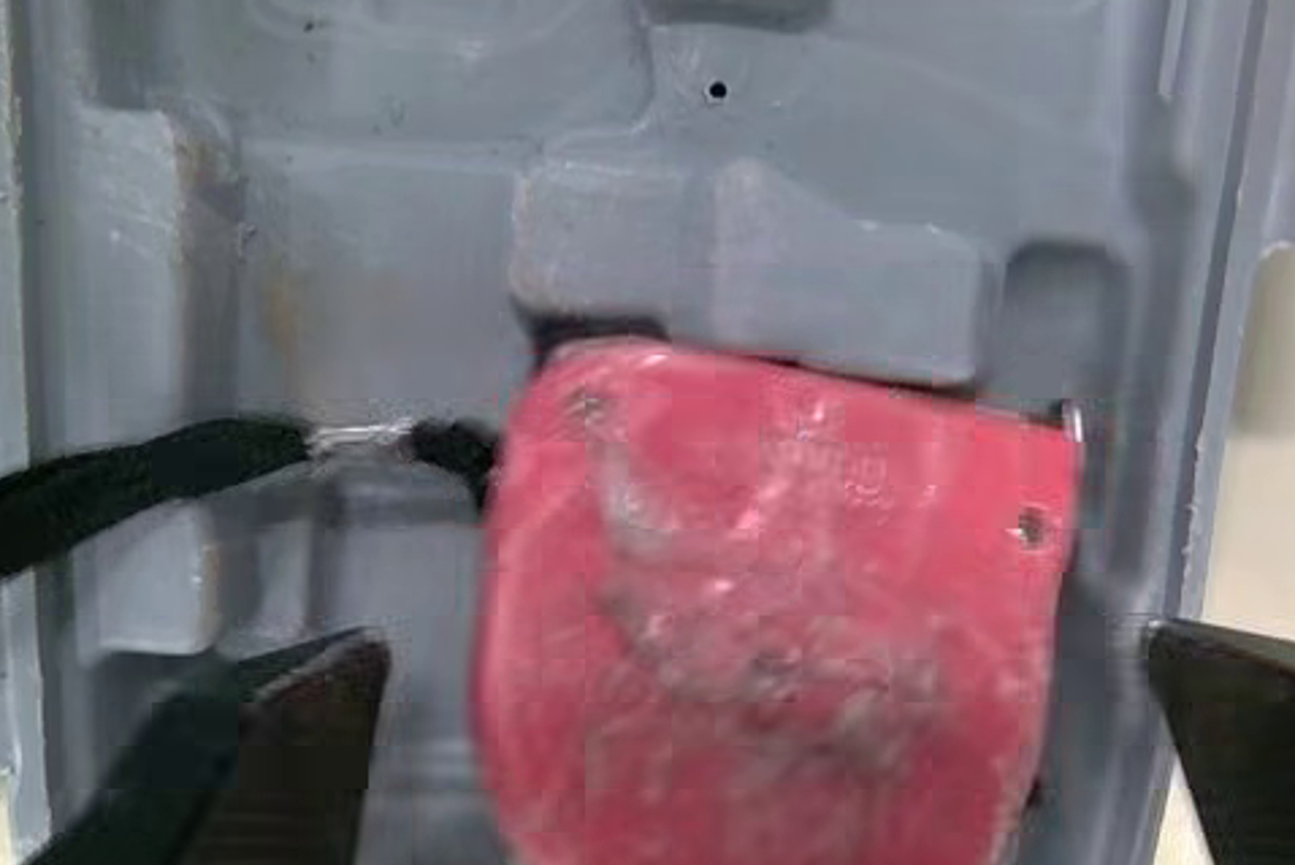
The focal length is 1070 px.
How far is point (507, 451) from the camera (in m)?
0.100
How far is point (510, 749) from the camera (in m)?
0.094
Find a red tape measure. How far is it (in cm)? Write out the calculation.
Position in the image: (768, 638)
Edge pixels: (479, 628), (1043, 704)
Apparent size = sqrt((1043 - 479)^2 + (704 - 628)^2) = 569 px
Real size: about 5.3 cm
Distance from the camera = focal length * real size / apparent size = 1070 * 5.3 / 569 = 10.0 cm
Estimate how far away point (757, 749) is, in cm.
9.5
